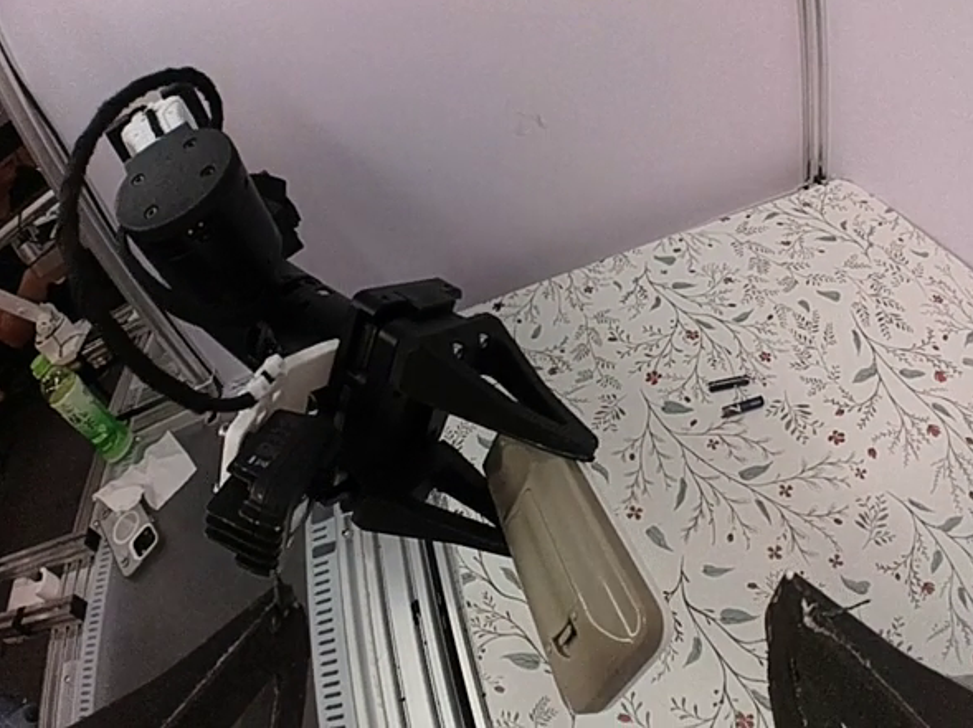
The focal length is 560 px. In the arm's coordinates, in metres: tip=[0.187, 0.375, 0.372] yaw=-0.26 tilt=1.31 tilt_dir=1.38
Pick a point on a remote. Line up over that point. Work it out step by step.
Remote: at (575, 588)
Going straight down, the gripper lands at: (595, 691)
Gap right in the picture ≈ -0.002 m
Gap up in the picture ≈ 0.031 m
Picture right, in the arm's axes = (cos(yaw), sin(yaw)) = (cos(-0.26), sin(-0.26)) = (0.966, -0.257)
Picture up, in the arm's axes = (-sin(yaw), cos(yaw)) = (0.257, 0.966)
Move = gap right × picture right + gap up × picture up = -0.002 × (0.966, -0.257) + 0.031 × (0.257, 0.966) = (0.006, 0.030) m
Goal = tip + move = (0.187, 0.375) + (0.006, 0.030) = (0.193, 0.405) m
Distance to move = √(0.006² + 0.030²) = 0.031 m
Lined up before the move (within 0.02 m)? 0.031 ≥ 0.02, so no
